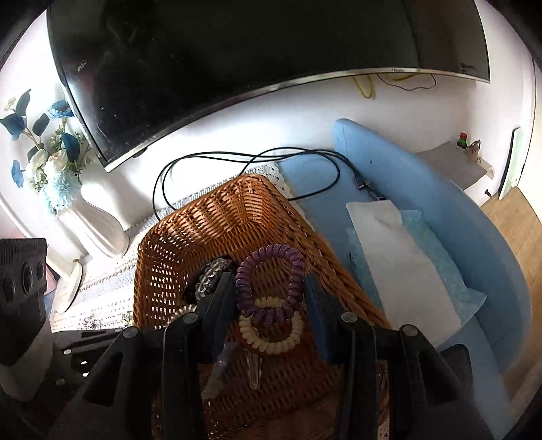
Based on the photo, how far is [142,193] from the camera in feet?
1.227

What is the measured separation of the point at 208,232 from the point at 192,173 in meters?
0.167

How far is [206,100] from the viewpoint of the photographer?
0.700 ft

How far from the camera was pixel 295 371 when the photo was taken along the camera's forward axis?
0.139 m

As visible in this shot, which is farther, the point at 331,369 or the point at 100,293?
the point at 100,293

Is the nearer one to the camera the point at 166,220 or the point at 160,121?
the point at 160,121

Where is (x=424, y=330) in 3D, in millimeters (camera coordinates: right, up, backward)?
(103, -70, -97)

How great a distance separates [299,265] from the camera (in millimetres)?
130

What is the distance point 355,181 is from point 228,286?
26.4 cm

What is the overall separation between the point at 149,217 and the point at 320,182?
1.164ft

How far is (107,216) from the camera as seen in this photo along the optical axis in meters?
0.314

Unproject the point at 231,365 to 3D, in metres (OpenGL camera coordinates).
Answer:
(-0.034, -0.123, -0.151)

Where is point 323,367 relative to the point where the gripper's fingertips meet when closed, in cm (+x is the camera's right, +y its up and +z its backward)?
(4.1, -7.8, -0.6)

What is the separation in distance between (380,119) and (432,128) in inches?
9.08

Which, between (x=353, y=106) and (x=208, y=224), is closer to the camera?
(x=208, y=224)

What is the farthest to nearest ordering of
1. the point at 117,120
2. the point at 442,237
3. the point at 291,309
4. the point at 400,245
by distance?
the point at 117,120, the point at 442,237, the point at 400,245, the point at 291,309

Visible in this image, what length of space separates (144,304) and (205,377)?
95mm

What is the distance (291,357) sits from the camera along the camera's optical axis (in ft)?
0.481

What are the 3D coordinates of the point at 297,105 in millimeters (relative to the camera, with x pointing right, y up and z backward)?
(51, 223, -339)

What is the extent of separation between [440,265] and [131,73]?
0.387 metres

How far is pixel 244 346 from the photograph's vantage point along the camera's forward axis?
156 millimetres

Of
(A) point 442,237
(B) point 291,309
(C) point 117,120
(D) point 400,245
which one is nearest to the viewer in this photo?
(B) point 291,309

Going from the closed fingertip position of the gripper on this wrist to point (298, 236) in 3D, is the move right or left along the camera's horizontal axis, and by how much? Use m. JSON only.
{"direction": "right", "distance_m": 0.023}

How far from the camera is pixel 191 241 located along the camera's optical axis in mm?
277

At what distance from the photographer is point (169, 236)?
0.870ft

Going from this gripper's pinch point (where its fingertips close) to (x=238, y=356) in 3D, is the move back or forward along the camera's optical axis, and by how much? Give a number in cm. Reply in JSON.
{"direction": "forward", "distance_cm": 2.6}

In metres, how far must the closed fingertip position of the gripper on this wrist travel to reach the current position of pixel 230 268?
0.061
